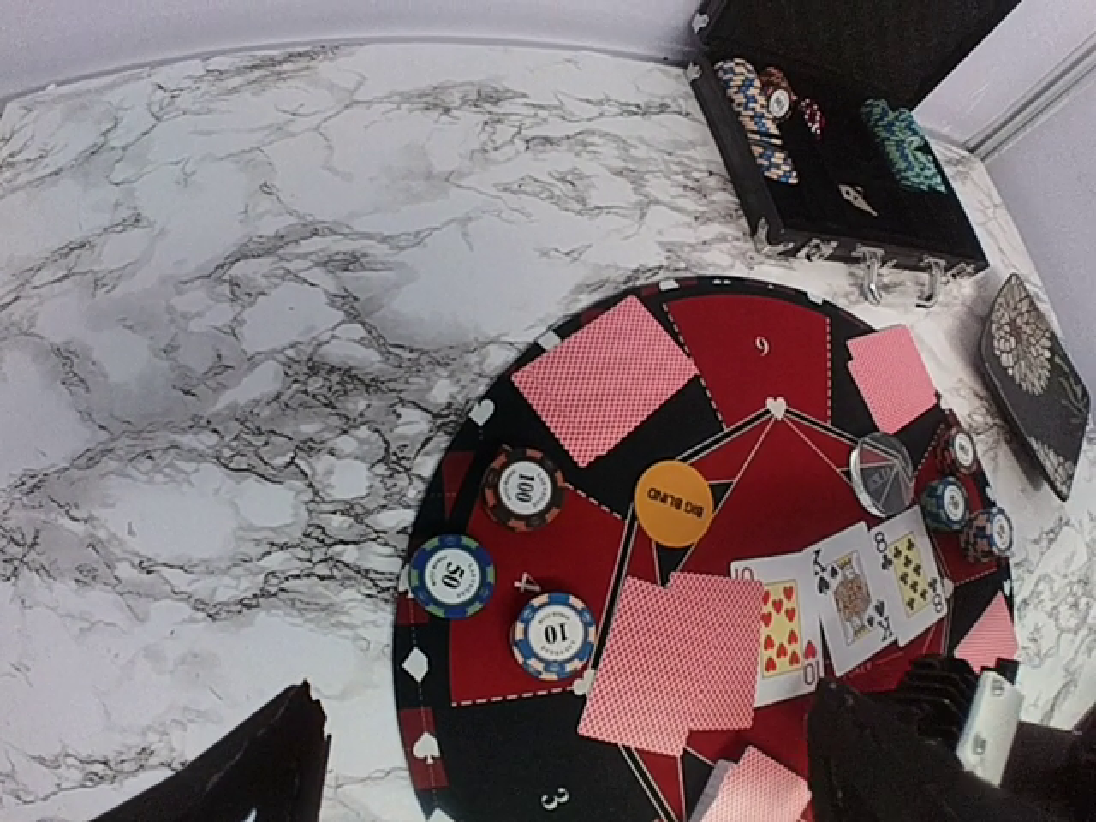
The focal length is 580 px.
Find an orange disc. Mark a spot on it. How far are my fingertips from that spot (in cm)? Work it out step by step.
Where the fingertips would meet: pixel (564, 723), depth: about 9.3 cm
Orange disc: pixel (675, 506), depth: about 31.5 cm
Ahead = object depth - fingertip depth = 31.5 - 9.3 = 22.2 cm
Right of the fingertips: about 6.4 cm
Down from the fingertips: about -0.7 cm
Distance = sqrt(ahead^2 + right^2 + down^2) = sqrt(22.2^2 + 6.4^2 + (-0.7)^2) = 23.1 cm
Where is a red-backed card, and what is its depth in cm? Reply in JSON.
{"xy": [716, 608], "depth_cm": 30.6}
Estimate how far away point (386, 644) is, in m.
0.259
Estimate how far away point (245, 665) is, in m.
0.236
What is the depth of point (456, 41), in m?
0.392
